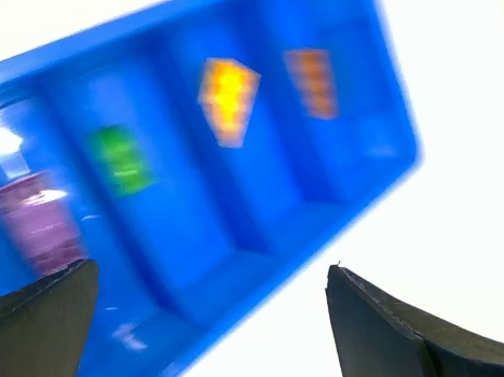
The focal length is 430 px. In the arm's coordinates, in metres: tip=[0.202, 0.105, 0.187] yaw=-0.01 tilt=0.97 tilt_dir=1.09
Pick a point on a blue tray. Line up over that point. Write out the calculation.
Blue tray: pixel (191, 245)
Where the gripper would land: (83, 235)
Offset right in the picture: about 0.085 m
Offset up in the picture: about -0.010 m
Picture right, in the arm's axes = (cos(yaw), sin(yaw)) = (cos(-0.01), sin(-0.01)) = (1.000, -0.010)
Picture up, in the arm's axes = (-sin(yaw), cos(yaw)) = (0.010, 1.000)
Move = offset right * picture right + offset up * picture up = 0.085 * (1.000, -0.010) + (-0.010) * (0.010, 1.000) = (0.085, -0.011) m
Target = tip + move = (0.202, 0.105) + (0.085, -0.011) = (0.287, 0.094) m
Distance to move = sqrt(0.085^2 + (-0.011)^2) = 0.086 m
Lined up to begin with (within 0.02 m)? 0.086 >= 0.02, so no
